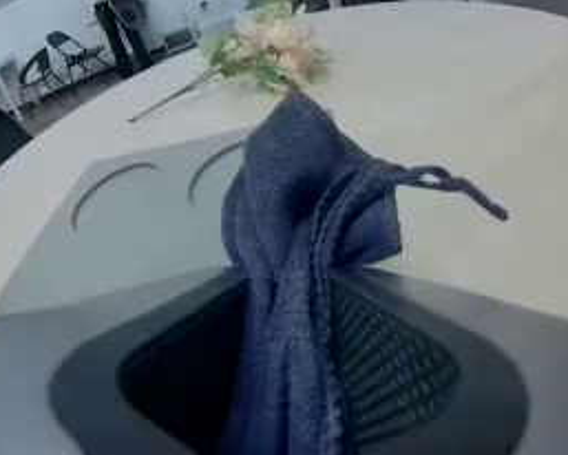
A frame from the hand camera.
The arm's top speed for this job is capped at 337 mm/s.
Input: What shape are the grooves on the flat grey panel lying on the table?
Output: They are curved arcs, like parts of a circle.
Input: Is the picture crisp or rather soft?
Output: Rather soft and slightly blurry
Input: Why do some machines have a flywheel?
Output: A flywheel stores rotational energy and helps keep the machine's speed steady.
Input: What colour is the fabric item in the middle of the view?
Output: Dark navy blue
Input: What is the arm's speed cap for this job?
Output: 337 mm/s
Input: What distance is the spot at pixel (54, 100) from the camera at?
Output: Roughly 369.3 centimetres
